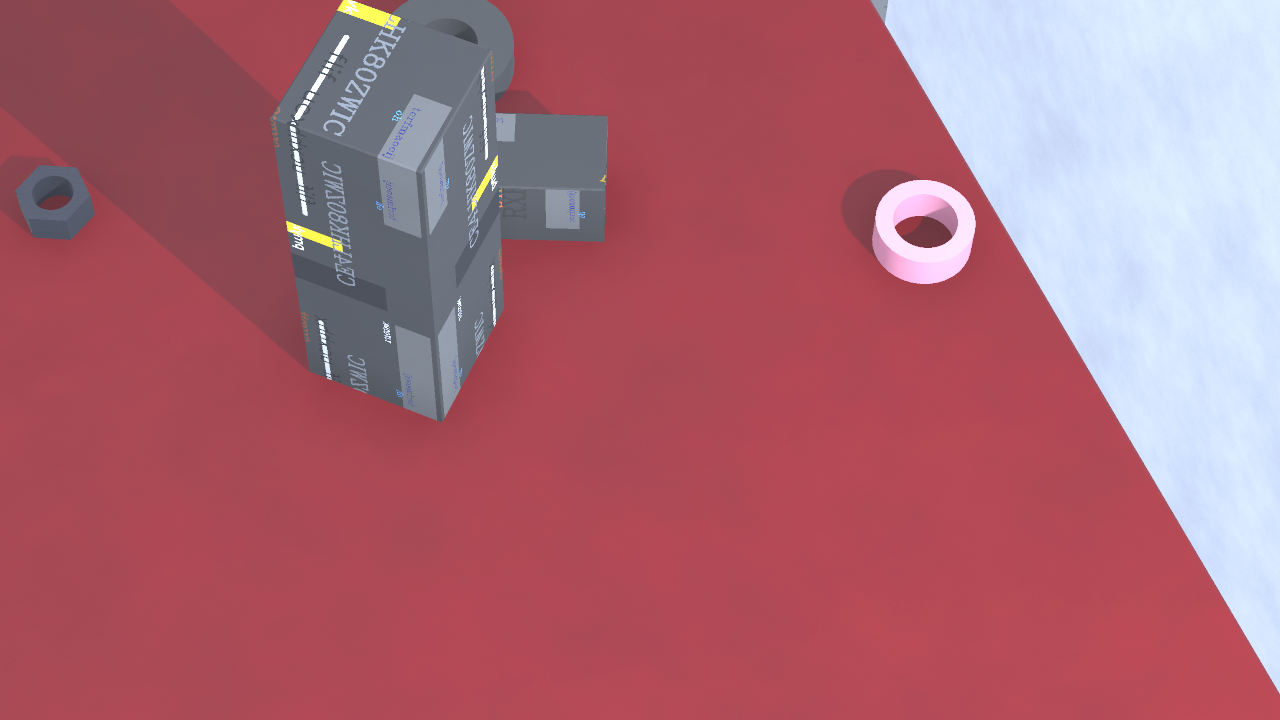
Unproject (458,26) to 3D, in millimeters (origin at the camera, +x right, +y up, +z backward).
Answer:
(-93, 171, -1462)

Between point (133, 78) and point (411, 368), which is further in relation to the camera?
point (133, 78)

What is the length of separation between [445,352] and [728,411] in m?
0.143

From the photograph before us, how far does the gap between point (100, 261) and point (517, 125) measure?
21.6 centimetres

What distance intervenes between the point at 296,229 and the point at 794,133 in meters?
0.302

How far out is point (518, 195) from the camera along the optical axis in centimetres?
137.7

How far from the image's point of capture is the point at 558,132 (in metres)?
1.389

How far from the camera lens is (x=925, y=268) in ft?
4.558

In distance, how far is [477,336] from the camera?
1359mm

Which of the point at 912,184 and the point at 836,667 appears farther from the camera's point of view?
the point at 912,184

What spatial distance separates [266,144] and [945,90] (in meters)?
0.551

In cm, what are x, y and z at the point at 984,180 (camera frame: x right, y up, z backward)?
(22.0, 11.4, -181.5)

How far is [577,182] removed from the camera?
137.4 centimetres

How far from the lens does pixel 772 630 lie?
1.301 m

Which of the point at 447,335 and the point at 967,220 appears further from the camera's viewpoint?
the point at 967,220

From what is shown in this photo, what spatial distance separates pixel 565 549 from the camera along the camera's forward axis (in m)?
1.321

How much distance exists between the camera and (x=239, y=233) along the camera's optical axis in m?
1.409
